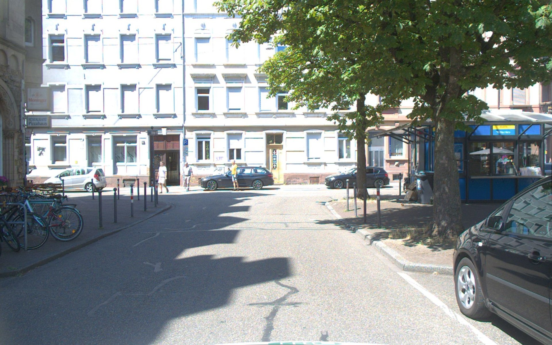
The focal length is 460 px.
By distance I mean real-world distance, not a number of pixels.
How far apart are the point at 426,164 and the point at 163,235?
10.9m

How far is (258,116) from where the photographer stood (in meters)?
35.1

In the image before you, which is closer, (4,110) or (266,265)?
(266,265)

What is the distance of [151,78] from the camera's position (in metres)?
34.9

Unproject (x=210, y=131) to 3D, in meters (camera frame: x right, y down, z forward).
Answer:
(-5.28, -2.74, 34.99)

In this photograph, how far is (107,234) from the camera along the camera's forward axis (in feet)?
36.6

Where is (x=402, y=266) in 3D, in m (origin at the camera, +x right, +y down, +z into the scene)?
(1.96, 1.49, 7.49)

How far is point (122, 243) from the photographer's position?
9947 mm

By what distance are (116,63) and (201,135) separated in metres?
8.14

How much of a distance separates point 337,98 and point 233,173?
11.6 meters

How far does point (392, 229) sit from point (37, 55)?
14442 millimetres

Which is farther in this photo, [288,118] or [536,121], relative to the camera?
[288,118]

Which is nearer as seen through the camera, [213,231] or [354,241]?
[354,241]

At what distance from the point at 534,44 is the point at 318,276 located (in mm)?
5288

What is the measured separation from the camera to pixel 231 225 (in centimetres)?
1243

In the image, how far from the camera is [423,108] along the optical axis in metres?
9.50

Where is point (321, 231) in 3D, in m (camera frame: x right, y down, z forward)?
(1.00, 1.42, 11.29)

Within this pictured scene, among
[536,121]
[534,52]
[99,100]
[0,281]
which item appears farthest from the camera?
[99,100]

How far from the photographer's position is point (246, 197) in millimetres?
22483

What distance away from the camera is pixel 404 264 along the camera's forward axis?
7.40m

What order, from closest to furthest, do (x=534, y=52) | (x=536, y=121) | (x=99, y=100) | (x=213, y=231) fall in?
(x=534, y=52) → (x=213, y=231) → (x=536, y=121) → (x=99, y=100)

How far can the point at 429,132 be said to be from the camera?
17215 millimetres

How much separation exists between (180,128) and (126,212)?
760 inches
